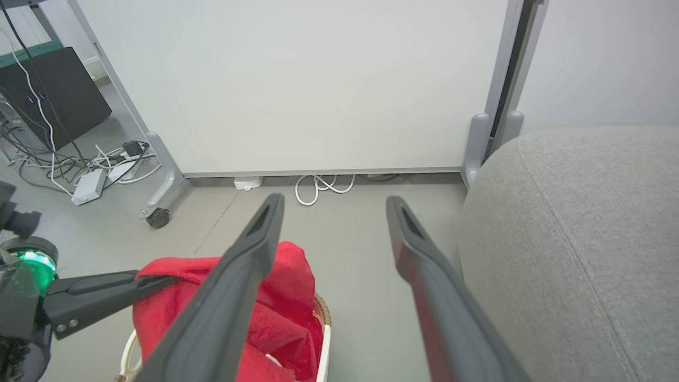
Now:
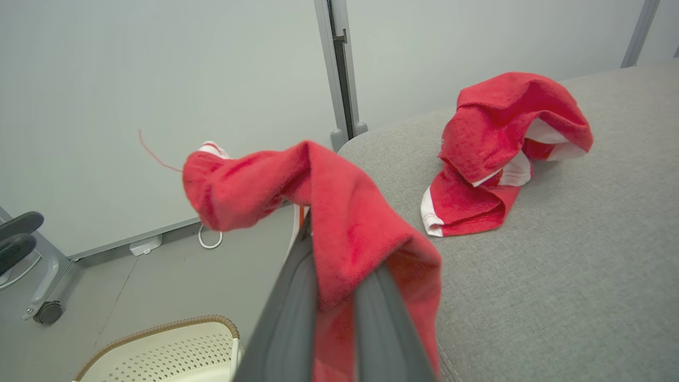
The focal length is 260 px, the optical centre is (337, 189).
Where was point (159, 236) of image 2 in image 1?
[260, 178]
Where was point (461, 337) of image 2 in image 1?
out of view
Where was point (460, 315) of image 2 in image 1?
out of view
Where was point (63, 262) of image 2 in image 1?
[178, 177]
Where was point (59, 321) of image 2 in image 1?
[164, 228]
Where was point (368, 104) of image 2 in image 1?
[537, 91]
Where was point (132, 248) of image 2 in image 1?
[236, 182]
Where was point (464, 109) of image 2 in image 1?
out of view
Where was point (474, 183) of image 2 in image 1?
out of view
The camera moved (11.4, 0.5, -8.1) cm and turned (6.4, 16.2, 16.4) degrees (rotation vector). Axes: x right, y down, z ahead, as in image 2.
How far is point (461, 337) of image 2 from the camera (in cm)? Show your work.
Match in image 1: out of view, so can't triangulate
Estimated depth: about 20.3 cm
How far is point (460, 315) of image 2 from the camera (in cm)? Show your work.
Match in image 1: out of view, so can't triangulate
Estimated depth: about 21.2 cm
